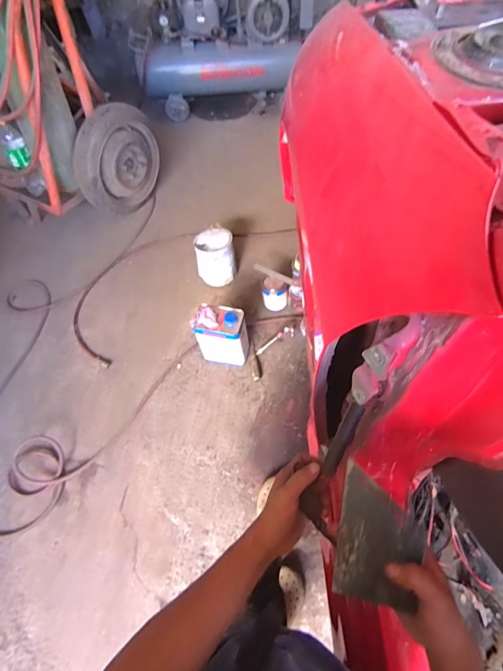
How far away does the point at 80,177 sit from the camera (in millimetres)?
1812

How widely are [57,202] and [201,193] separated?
0.750 metres

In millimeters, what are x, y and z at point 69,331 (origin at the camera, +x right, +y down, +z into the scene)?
(-842, -22, 1765)

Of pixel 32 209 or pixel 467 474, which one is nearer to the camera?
pixel 467 474

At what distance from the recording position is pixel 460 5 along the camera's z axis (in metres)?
0.806

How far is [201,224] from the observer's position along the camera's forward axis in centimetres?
205.8

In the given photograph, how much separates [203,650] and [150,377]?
128.7cm

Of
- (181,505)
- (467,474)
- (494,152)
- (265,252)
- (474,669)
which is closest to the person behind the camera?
(474,669)

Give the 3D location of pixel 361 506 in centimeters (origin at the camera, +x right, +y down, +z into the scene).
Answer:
(11.9, 18.3, 40.2)

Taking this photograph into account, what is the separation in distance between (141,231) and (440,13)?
160.6 cm

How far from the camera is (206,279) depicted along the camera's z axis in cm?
176.3

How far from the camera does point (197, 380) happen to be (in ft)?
5.146

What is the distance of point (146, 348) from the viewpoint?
168.2cm

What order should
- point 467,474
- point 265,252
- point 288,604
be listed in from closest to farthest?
1. point 467,474
2. point 288,604
3. point 265,252

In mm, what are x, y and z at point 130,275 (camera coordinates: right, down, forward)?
(-603, -301, 1902)

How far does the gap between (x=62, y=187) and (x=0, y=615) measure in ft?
5.694

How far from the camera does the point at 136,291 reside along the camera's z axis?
1.857 m

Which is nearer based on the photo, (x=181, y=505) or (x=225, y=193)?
(x=181, y=505)

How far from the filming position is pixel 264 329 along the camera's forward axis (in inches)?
65.70

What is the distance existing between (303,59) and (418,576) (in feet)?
3.129

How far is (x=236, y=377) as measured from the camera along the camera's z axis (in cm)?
154.8

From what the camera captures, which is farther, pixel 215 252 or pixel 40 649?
pixel 215 252

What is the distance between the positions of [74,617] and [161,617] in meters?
1.148
